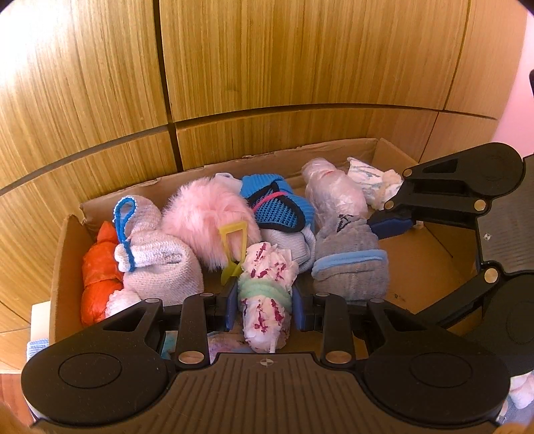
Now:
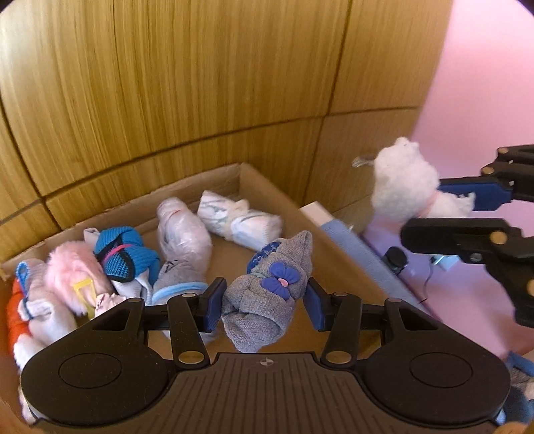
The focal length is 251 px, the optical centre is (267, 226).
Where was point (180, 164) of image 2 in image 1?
[329, 125]
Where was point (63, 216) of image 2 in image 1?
[192, 154]
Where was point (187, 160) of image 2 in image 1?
[336, 122]
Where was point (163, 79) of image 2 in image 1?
[339, 36]
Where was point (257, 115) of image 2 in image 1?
[400, 94]
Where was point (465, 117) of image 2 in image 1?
out of view
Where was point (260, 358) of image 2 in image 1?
on the gripper
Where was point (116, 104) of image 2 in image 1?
[294, 44]
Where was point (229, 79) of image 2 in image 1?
[387, 55]
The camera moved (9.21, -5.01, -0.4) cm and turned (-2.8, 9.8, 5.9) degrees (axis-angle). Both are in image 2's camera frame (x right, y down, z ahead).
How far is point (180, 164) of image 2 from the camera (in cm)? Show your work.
Same point in image 1: (329, 125)
Lens distortion: too large to triangulate
Depth ~ 21.4 cm
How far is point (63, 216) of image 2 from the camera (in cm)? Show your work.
Same point in image 1: (192, 154)
Lens distortion: too large to triangulate
Depth ~ 17.8 cm
